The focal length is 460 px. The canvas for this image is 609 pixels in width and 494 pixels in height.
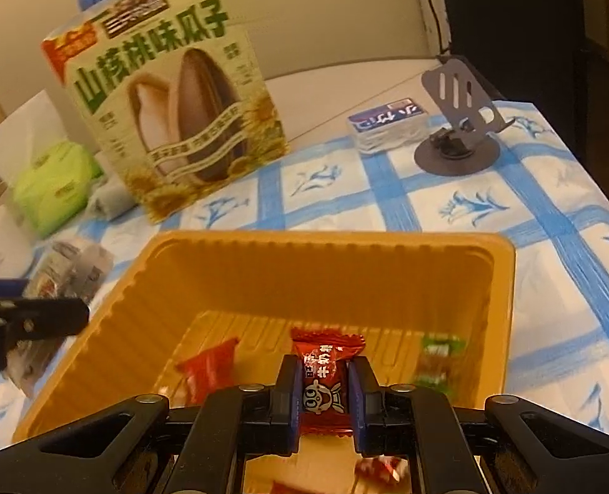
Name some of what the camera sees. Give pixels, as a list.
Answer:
- red candy (326, 380)

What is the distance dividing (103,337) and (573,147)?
0.96 metres

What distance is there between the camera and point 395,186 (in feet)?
1.43

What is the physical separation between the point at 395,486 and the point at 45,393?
0.23m

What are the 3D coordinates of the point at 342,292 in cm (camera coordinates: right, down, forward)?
(2.5, 3.1, 31.0)

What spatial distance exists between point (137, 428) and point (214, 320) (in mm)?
295

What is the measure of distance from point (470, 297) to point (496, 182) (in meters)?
0.17

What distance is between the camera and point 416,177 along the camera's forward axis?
0.44 meters

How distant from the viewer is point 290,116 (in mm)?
628

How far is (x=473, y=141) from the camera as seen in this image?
0.39 metres

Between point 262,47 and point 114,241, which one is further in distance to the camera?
point 262,47

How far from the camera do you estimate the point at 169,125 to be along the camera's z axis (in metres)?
0.47

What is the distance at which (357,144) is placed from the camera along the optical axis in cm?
49.3

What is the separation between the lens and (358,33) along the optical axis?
106.4 centimetres

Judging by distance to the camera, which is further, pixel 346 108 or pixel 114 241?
pixel 346 108

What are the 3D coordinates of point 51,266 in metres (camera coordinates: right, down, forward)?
(-0.129, 0.009, 0.214)

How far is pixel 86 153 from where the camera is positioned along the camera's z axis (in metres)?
0.61

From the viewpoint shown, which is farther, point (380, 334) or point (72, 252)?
point (380, 334)
